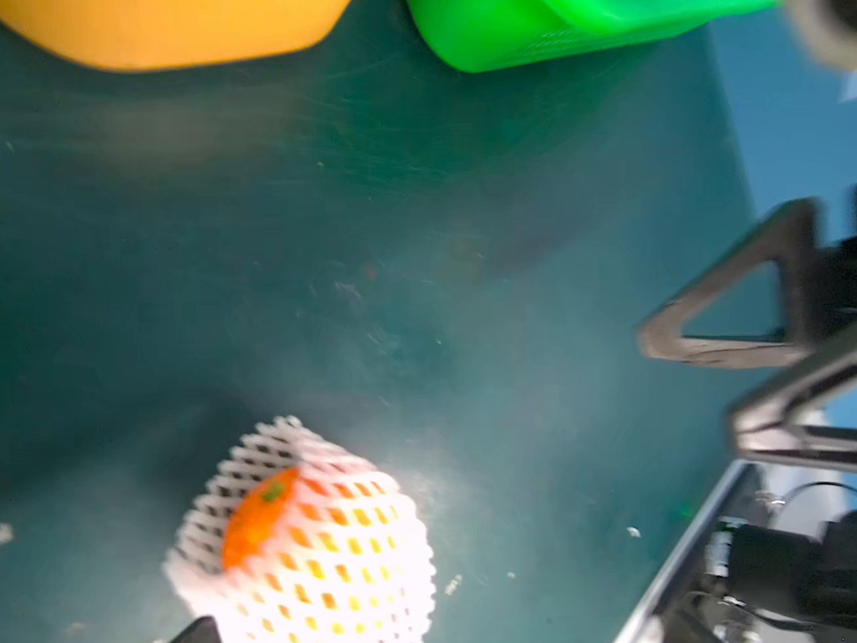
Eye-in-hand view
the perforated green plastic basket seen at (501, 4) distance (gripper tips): 22.2 centimetres
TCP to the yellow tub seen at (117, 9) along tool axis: 10.0 centimetres
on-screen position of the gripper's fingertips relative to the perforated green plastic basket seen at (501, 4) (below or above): below
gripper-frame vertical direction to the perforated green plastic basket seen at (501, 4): up
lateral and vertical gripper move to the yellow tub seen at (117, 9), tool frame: left by 9.8 centimetres, up by 11.7 centimetres
